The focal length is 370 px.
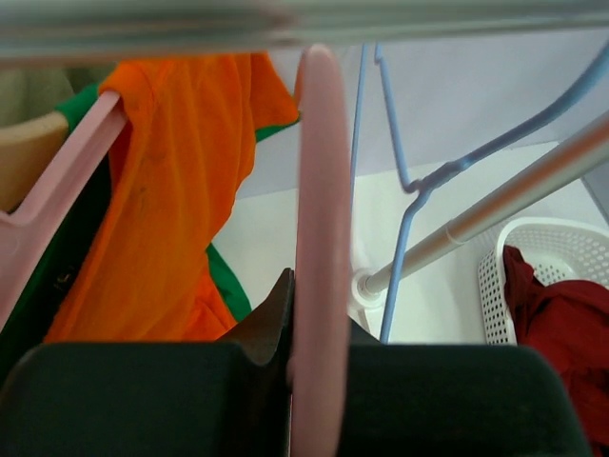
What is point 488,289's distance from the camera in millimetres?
539

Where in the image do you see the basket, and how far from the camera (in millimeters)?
(494, 286), 525 millimeters

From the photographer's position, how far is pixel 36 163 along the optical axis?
0.458ft

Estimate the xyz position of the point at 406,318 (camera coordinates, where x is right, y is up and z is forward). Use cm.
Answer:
(14.8, -12.7, 54.5)

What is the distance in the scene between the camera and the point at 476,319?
56.6 centimetres

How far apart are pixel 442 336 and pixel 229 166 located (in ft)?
1.348

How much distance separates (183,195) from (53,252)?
0.099 metres

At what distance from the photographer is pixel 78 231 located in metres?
0.163

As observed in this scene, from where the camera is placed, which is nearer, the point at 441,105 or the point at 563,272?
the point at 441,105

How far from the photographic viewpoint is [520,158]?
0.710 meters

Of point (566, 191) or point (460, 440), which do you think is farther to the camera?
point (566, 191)

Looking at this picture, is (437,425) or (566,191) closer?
(437,425)

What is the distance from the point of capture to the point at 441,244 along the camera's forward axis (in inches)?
12.85

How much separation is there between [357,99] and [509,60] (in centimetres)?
19.8

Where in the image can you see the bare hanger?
(318, 239)

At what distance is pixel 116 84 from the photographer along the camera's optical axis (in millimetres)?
146

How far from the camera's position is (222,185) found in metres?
0.321

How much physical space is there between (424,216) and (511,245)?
0.142 metres

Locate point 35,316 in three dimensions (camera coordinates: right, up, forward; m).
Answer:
(-0.110, -0.034, 0.149)
